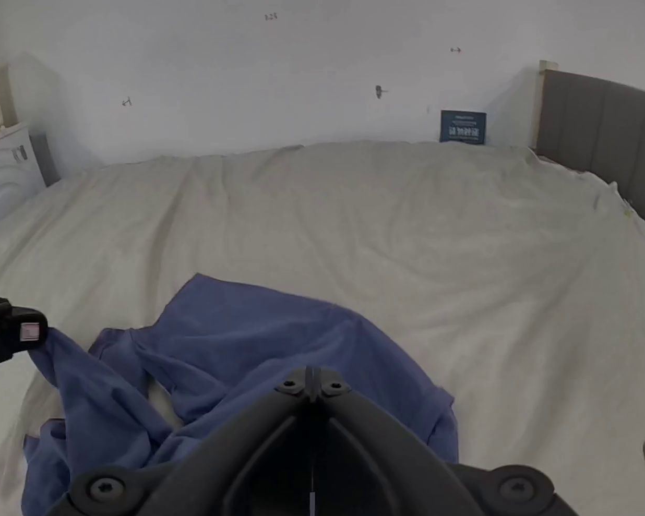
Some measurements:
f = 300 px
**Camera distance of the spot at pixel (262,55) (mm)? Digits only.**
818

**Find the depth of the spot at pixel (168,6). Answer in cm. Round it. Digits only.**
69

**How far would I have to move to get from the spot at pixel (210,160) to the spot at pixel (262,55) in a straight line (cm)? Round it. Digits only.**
40

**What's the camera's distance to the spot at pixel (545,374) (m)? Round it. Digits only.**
0.24

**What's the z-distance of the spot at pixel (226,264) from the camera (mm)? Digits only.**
419

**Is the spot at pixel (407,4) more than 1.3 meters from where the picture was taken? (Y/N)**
N.

